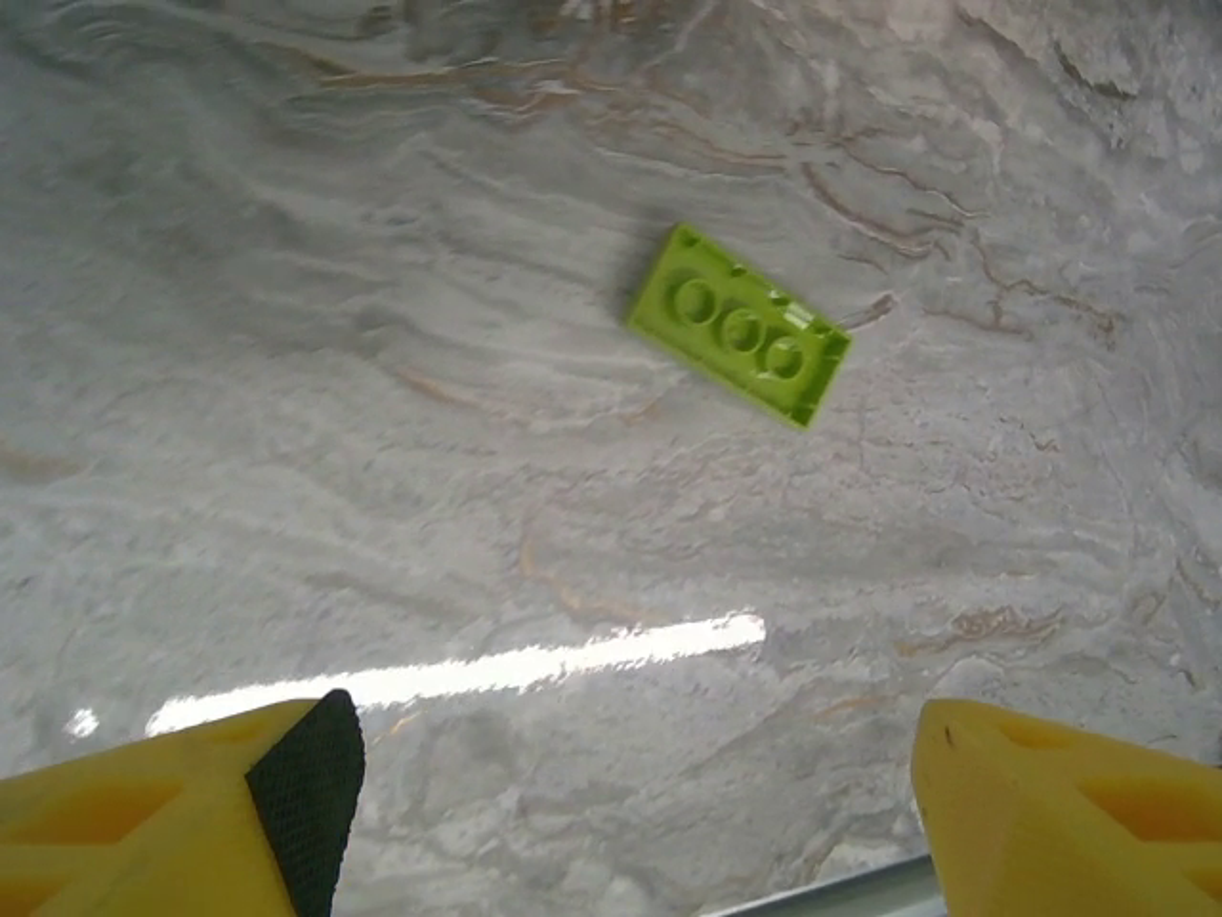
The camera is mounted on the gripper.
How much length does the green lego have, in cm? No need to be exact. Leave out the unit.
=> 6
Exceeds 2 centimetres in width: the green lego?
=> Yes
